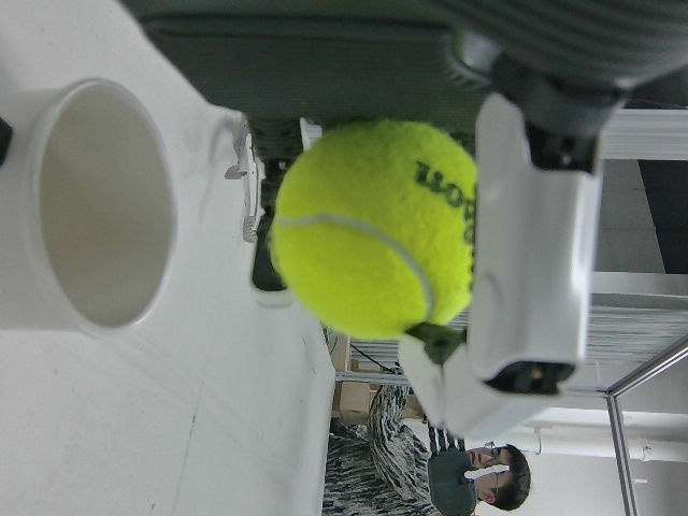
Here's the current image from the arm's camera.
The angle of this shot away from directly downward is 84°.
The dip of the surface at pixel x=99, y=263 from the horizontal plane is 72°.
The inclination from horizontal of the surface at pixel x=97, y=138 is 81°.
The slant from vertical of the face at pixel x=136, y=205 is 10°.
